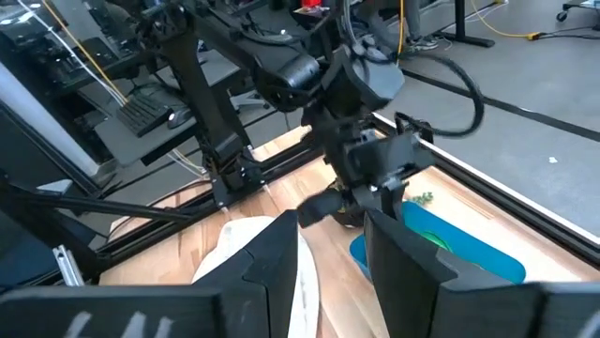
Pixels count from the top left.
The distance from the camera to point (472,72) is 2548 mm.
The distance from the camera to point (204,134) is 606 mm.
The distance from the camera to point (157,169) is 2858 mm.
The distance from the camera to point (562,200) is 1388 mm.
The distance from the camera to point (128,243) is 707 mm.
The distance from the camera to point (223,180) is 720 mm.
